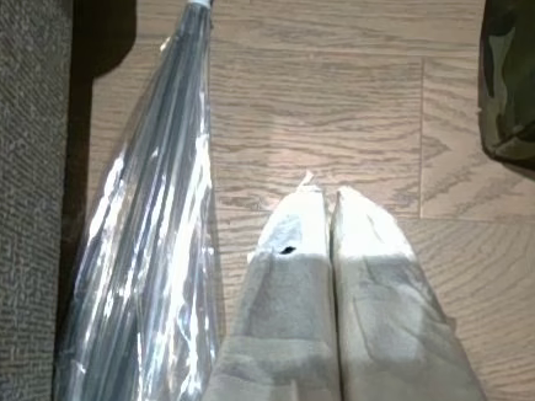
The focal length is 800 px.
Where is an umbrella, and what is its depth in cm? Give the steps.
Pixel: (137, 352)
Endpoints: (78, 272), (221, 303)
Apparent size = √((221 − 78)² + (303 − 272)²) = 146 px
True size ≈ 11.1 cm
Distance = focal length × true size ÷ apparent size = 800 × 11.1 ÷ 146 = 60.8 cm
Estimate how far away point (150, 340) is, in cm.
57.6
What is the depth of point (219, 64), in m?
0.66
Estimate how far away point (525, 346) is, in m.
0.63
